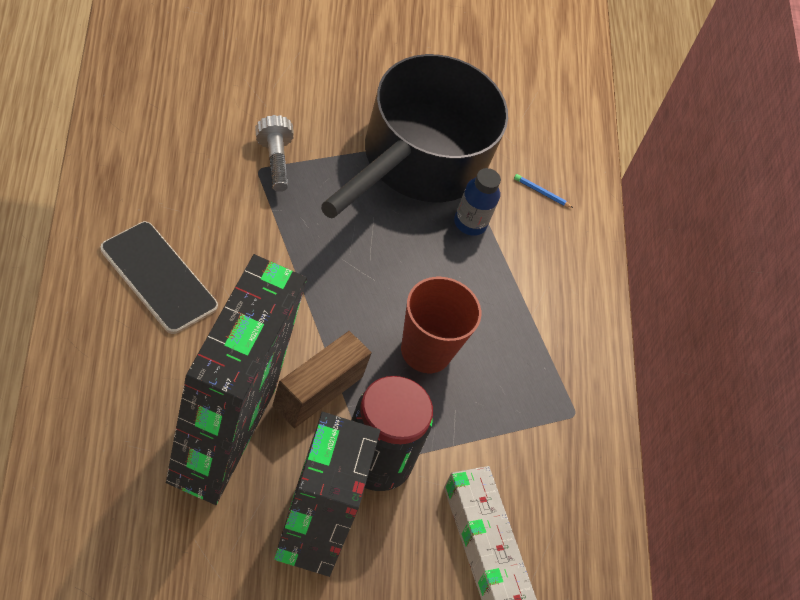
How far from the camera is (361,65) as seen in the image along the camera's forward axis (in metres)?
2.10

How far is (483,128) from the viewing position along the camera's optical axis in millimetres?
2049

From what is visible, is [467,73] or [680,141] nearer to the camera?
[467,73]

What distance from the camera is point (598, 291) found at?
6.456 feet

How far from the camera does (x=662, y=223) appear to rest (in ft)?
8.40

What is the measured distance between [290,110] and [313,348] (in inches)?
14.33

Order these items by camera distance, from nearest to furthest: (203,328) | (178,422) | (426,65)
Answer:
(178,422) → (203,328) → (426,65)

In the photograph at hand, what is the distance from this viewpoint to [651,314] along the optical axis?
2.55 m

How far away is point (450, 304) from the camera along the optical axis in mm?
1835

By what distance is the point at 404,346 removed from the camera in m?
1.83

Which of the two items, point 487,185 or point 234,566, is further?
point 487,185

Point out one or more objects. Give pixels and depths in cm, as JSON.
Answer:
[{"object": "box", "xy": [234, 378], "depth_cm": 151.6}, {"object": "phone", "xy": [159, 277], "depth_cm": 183.2}]

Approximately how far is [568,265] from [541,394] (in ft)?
0.66

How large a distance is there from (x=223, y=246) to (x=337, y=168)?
0.20m

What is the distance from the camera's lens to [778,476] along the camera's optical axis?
1972 millimetres

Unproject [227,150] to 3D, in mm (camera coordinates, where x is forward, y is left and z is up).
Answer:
(1969, 218, 189)

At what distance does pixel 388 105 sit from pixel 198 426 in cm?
63.8

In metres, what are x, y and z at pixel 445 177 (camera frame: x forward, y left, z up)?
(1.948, -0.057, 0.154)
